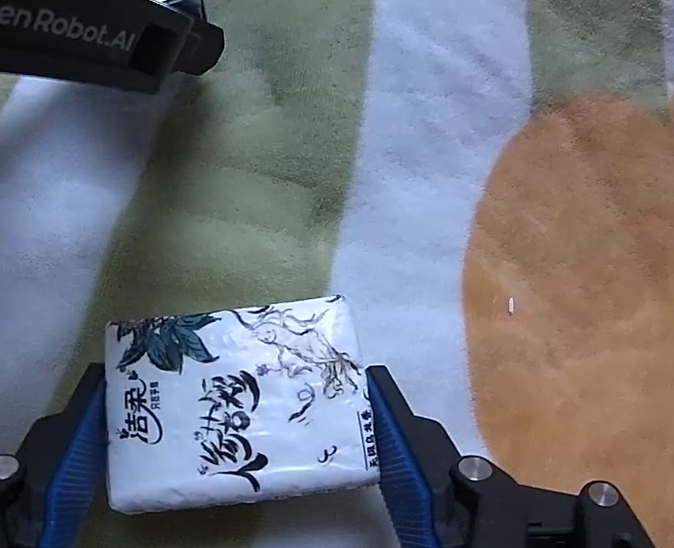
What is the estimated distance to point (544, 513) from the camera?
76 millimetres

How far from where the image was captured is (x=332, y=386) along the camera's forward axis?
0.344ft

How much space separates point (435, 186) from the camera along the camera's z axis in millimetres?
150

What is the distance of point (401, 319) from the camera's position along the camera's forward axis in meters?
0.137

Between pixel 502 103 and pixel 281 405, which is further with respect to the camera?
pixel 502 103

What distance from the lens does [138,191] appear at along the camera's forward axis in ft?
0.456

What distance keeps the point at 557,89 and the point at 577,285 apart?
7.4 cm

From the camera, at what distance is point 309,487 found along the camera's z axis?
97 mm

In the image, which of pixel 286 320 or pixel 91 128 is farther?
pixel 91 128

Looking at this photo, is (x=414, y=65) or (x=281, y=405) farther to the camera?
(x=414, y=65)

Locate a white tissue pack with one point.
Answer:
[233,406]

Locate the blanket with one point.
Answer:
(387, 77)

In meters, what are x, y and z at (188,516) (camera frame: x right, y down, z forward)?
(-0.036, 0.065, 0.108)

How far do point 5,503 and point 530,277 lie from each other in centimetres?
15.3

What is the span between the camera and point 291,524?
0.111m

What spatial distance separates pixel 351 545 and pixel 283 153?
4.74 inches

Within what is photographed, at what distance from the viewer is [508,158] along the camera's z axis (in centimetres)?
15.4

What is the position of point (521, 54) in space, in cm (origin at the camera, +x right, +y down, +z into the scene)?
(7.6, -8.2, 15.7)
